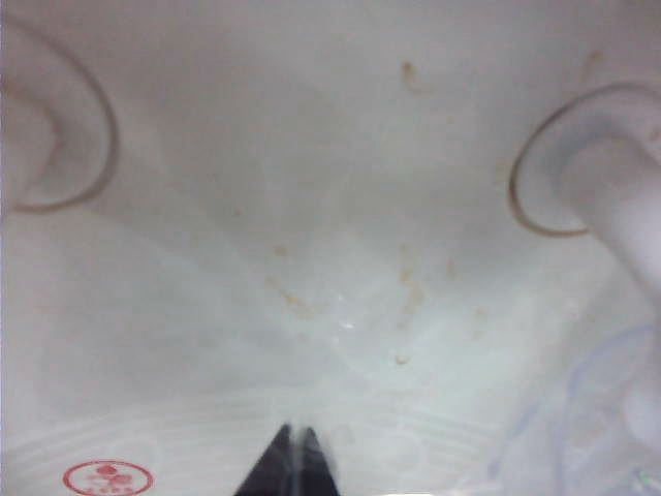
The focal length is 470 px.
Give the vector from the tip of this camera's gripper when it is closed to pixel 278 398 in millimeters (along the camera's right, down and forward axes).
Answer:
(-7, 2, 31)

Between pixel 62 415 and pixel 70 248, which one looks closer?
pixel 70 248

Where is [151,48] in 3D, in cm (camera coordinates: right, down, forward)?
(-2.7, -2.9, 6.7)

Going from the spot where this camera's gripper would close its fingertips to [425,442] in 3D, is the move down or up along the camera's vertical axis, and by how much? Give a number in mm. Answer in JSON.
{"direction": "down", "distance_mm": 26}

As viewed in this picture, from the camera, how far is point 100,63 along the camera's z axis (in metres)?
0.068

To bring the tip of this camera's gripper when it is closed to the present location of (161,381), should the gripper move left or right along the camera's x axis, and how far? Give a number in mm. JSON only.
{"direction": "left", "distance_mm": 34}

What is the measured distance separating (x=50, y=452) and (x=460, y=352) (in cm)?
11.6

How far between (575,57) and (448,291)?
0.053 meters

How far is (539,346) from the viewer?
4.98 inches

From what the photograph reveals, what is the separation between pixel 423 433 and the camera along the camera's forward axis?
5.97 inches

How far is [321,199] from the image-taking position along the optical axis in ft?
0.284

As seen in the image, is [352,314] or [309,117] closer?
[309,117]

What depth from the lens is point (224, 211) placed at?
3.36 inches

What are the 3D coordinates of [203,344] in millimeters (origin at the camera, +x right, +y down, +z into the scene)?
(-31, 22, 107)

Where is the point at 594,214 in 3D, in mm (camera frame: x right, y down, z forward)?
(44, -6, 81)

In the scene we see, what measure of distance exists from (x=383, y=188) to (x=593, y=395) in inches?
4.22

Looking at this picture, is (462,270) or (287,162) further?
(462,270)

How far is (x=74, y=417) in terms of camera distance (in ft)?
0.394

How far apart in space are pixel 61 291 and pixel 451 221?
78 millimetres

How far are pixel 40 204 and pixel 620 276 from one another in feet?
0.400

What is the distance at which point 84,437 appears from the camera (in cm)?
12.7

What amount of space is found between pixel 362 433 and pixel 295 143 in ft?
0.334

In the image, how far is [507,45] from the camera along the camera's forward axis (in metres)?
0.073

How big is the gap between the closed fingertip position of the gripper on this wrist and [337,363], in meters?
0.027

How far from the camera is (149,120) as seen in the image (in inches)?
2.89
